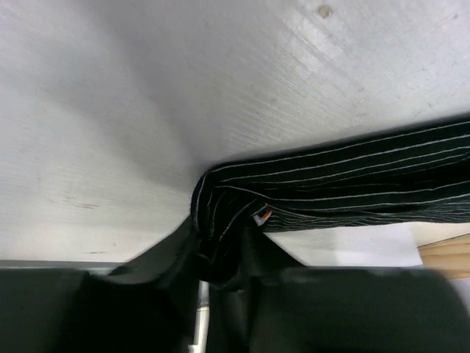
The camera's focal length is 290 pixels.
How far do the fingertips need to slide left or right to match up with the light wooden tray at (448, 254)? Right 29 cm.
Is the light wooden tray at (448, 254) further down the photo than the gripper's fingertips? Yes.
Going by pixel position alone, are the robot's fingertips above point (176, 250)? Yes.
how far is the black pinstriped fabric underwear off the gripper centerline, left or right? Right 6 cm.
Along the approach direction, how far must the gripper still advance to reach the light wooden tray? 9 cm.
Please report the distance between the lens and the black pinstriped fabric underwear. 13 cm.
